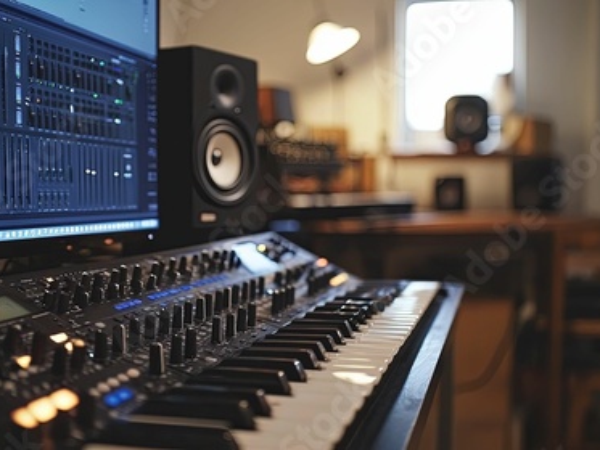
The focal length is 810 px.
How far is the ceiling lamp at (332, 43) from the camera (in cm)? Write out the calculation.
Edge pixels: (308, 39), (359, 39)
Physical span: about 16.2 cm
Apparent span = 359 - 308 = 51 px
Distance from the camera = focal length * physical span / apparent span = 810 * 16.2 / 51 = 257.3 cm
